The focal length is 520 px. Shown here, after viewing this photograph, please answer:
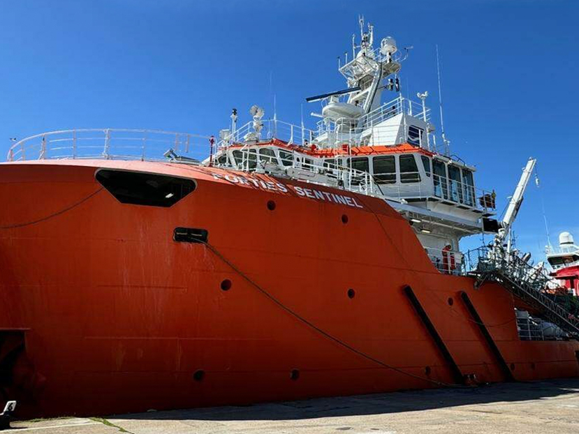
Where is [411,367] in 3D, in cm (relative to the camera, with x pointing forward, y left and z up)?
(1151, -270, -334)

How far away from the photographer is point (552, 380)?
15.5 meters

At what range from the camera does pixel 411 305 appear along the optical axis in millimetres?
11815

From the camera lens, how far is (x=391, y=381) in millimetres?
10974

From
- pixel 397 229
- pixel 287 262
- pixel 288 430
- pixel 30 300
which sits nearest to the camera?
pixel 288 430

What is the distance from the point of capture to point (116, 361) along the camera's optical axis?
815 centimetres

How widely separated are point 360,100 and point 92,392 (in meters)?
16.6

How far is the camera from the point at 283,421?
720 centimetres

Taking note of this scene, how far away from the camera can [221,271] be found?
9040mm

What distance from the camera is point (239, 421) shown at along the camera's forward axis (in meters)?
7.26

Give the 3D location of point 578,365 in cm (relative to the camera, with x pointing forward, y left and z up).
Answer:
(1771, -986, -509)

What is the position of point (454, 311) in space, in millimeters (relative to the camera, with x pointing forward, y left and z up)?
(13235, -4206, -2414)

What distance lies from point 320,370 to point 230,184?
391 cm

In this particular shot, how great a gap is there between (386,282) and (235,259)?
3858mm

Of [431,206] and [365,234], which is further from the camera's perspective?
[431,206]

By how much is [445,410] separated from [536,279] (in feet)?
31.0

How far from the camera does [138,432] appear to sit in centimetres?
632

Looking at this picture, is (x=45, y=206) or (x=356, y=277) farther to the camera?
(x=356, y=277)

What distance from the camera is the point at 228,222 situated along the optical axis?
9.26 meters

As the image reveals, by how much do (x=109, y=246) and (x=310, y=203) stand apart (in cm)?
401

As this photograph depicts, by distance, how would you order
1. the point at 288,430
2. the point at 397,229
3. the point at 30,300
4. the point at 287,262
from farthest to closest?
the point at 397,229
the point at 287,262
the point at 30,300
the point at 288,430

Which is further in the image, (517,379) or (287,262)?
(517,379)

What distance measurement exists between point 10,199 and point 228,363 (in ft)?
14.5
